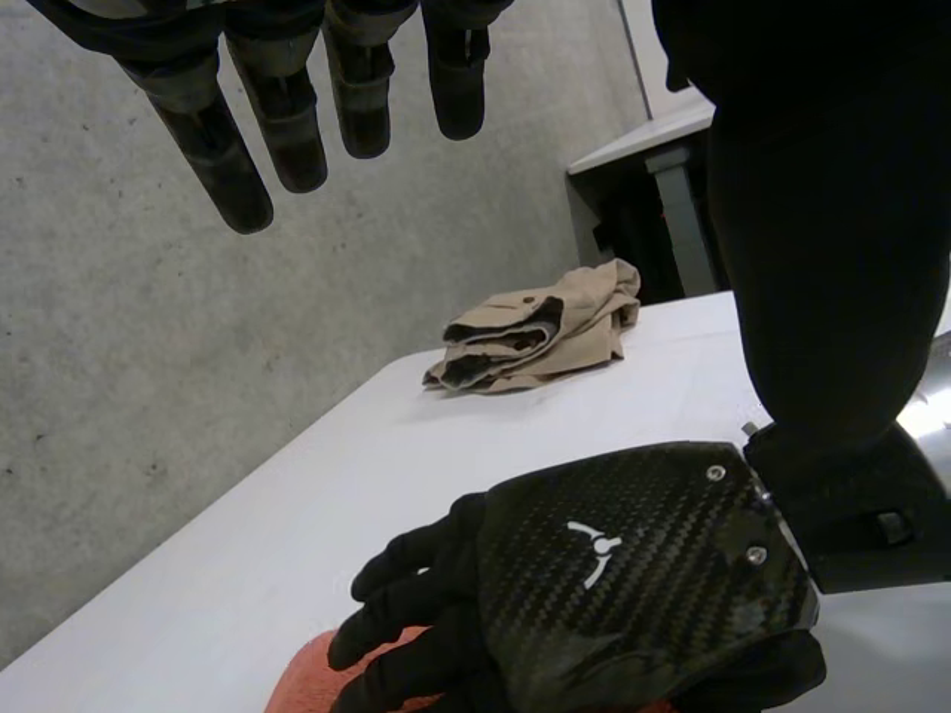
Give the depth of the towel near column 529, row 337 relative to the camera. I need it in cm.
65.8

